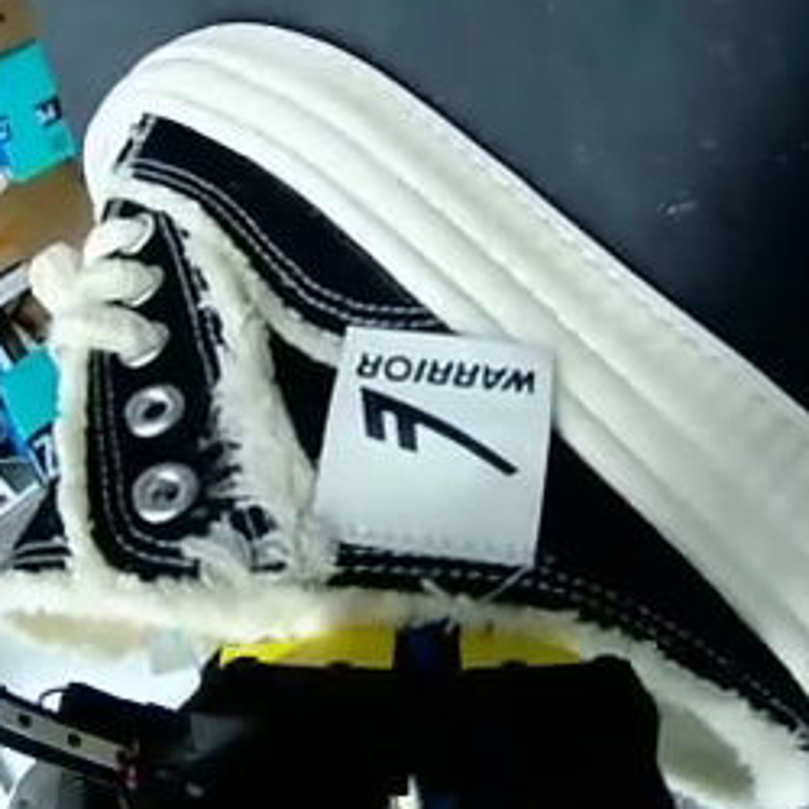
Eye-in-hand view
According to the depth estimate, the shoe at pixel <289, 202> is 5 in from the camera.
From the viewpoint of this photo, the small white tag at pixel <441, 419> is 4 in away.
